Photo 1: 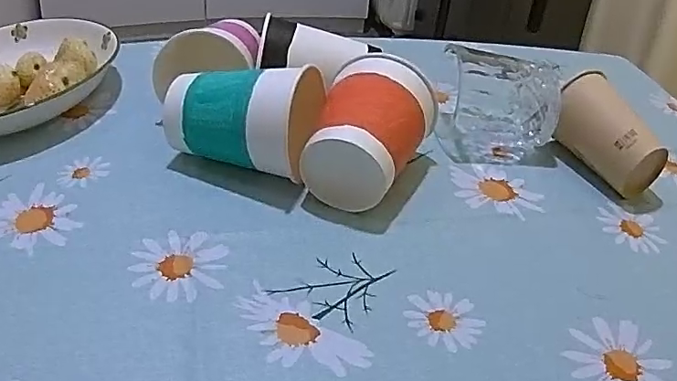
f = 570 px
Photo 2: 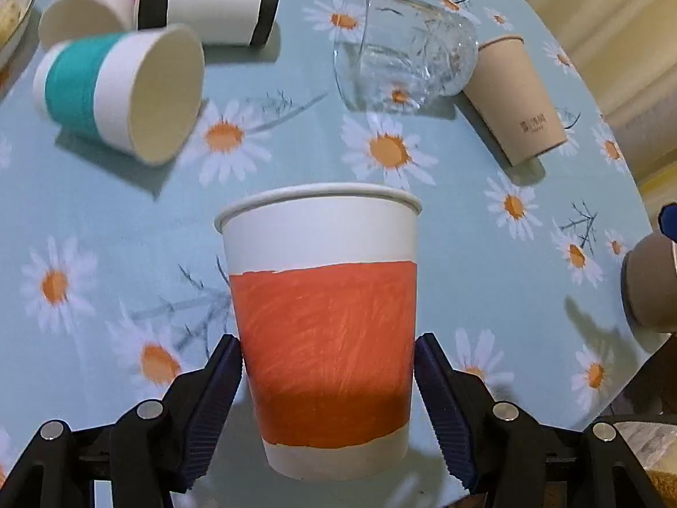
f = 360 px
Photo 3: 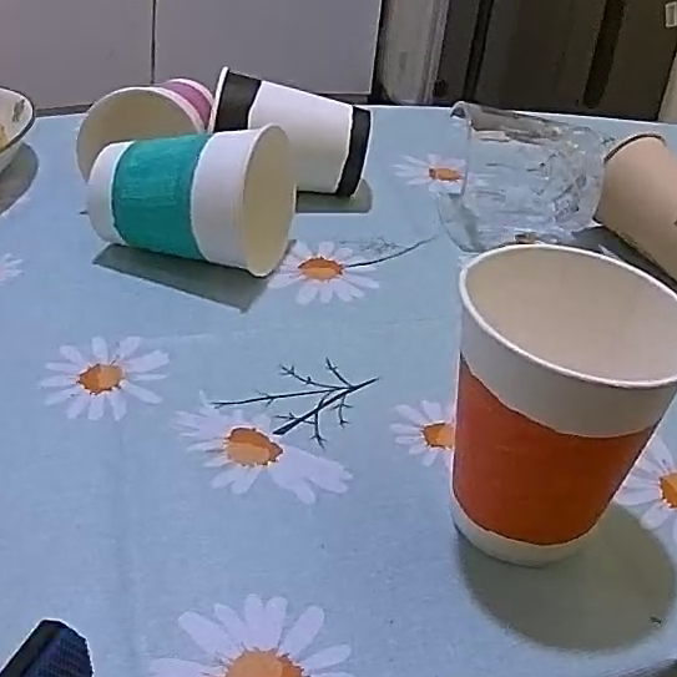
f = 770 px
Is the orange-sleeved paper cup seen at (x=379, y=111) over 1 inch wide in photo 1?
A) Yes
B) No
A) Yes
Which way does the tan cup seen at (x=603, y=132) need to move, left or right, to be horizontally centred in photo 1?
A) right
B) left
B) left
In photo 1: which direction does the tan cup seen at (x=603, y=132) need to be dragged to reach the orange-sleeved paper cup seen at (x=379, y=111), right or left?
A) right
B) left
B) left
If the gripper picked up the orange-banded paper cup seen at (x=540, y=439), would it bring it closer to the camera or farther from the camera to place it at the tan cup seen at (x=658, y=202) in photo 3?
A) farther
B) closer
A) farther
